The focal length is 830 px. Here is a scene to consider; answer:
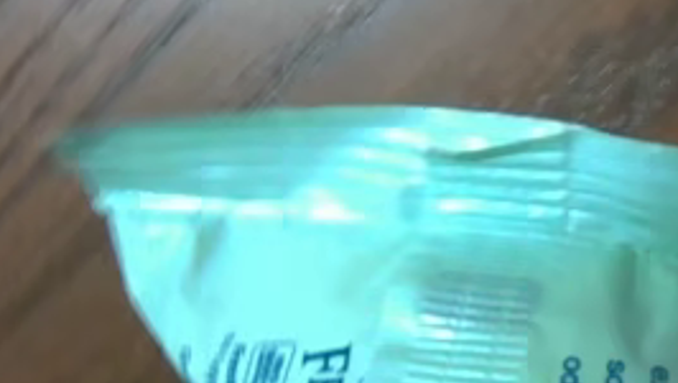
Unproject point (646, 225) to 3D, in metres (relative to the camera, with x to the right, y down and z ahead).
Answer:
(0.031, 0.003, 0.080)

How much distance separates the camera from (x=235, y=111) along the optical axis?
0.322 feet

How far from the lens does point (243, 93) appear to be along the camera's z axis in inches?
3.85

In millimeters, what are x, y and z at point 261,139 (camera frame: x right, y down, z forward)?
(-8, -6, 96)

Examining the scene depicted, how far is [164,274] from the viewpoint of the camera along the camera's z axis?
0.322 ft

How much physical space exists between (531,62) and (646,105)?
0.043ft

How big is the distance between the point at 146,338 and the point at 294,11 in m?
0.043

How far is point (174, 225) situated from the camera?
3.91 inches

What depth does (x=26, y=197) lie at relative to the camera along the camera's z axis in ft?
0.354

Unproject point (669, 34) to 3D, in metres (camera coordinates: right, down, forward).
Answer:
(0.034, -0.017, 0.083)

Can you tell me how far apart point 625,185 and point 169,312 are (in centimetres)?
5.1

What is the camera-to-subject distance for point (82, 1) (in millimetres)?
102

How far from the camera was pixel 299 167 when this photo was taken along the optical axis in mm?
94

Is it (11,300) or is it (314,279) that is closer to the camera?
(314,279)

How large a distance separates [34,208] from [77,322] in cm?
1.4

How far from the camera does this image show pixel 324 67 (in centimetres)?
9.5

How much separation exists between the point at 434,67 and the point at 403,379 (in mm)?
35

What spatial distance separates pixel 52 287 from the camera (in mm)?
109
